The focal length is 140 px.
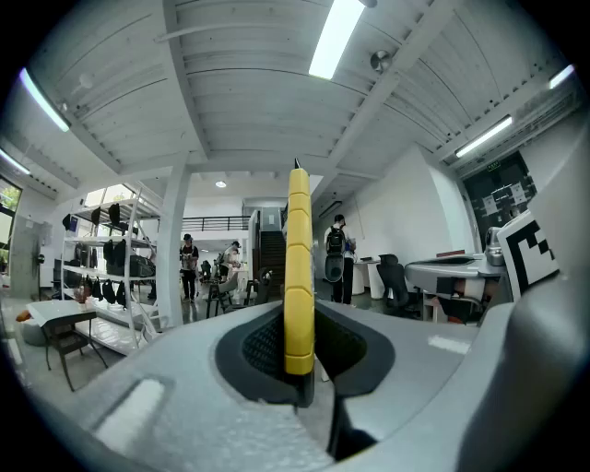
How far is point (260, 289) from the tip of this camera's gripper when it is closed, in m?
1.550

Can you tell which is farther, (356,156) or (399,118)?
(356,156)

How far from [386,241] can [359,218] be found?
1.004 metres

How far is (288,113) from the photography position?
1.379 m

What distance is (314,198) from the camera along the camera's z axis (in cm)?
331.6

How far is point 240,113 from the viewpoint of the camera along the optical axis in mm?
1283

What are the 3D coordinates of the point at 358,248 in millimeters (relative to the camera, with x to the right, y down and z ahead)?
(1586, 443, 3441)

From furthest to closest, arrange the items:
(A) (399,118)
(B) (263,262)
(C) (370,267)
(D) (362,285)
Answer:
(B) (263,262), (D) (362,285), (C) (370,267), (A) (399,118)

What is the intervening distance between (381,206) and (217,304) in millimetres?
3607

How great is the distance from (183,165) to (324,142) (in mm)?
2124

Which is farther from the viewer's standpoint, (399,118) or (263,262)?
(263,262)

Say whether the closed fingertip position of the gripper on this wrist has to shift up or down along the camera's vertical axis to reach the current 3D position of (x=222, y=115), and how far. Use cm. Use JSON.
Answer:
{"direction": "up", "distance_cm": 144.5}

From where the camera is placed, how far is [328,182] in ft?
8.546

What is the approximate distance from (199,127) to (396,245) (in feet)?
11.935

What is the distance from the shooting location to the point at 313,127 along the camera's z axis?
63.23 inches

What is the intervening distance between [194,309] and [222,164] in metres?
2.783

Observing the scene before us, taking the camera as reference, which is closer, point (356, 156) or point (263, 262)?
point (356, 156)

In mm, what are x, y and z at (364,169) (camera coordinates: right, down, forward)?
(1311, -1220, 2425)

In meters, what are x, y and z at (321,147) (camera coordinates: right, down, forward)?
(0.377, -1.324, 1.987)

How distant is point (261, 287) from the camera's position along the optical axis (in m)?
1.455

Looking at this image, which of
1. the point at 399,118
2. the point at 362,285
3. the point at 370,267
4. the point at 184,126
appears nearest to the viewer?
the point at 184,126

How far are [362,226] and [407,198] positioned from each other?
52.74 inches

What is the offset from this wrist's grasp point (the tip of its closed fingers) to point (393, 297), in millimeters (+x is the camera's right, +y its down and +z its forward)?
(1371, 897, 1548)

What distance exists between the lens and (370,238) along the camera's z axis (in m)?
3.024

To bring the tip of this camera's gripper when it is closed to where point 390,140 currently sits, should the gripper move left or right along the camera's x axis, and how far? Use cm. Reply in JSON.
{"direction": "right", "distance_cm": 147.6}

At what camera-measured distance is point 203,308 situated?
7.613 ft

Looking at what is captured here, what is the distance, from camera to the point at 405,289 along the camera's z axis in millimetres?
1534
